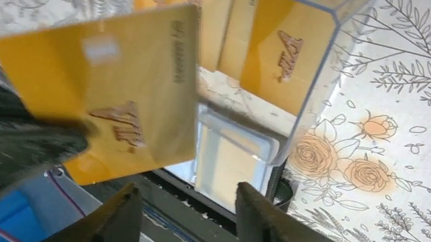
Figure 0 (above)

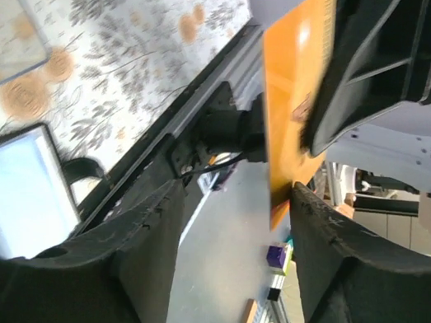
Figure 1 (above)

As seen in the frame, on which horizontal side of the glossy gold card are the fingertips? Left.
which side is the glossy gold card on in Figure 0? Left.
